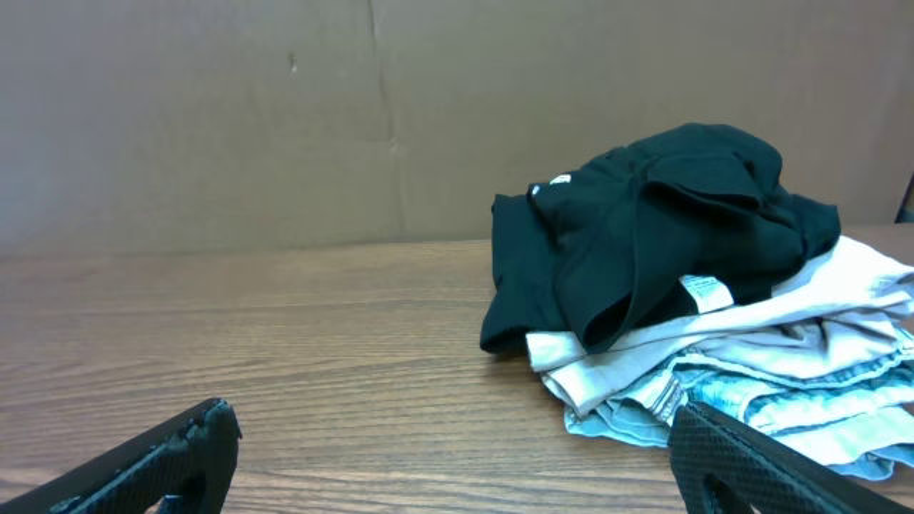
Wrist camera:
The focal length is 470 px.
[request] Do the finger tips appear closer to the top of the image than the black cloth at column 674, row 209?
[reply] no
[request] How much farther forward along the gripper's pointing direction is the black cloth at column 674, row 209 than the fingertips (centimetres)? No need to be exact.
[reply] 21 centimetres
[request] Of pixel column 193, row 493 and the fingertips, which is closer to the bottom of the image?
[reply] pixel column 193, row 493
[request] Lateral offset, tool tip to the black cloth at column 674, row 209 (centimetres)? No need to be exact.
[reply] 14 centimetres to the right
